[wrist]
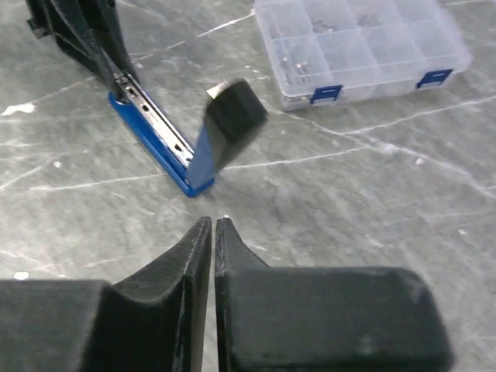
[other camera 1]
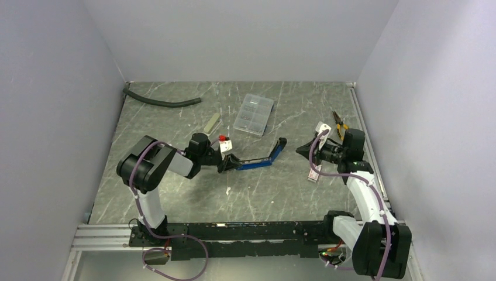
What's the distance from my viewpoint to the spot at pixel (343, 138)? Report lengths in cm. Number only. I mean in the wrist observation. 35.3
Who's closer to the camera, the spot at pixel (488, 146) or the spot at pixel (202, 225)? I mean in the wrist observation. spot at pixel (202, 225)
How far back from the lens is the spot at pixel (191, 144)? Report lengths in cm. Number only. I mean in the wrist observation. 33.5
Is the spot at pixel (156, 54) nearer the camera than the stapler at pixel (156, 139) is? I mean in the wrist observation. No
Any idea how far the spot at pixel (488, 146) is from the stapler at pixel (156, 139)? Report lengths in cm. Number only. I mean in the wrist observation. 34.2
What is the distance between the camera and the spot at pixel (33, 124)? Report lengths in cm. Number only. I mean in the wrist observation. 32.9
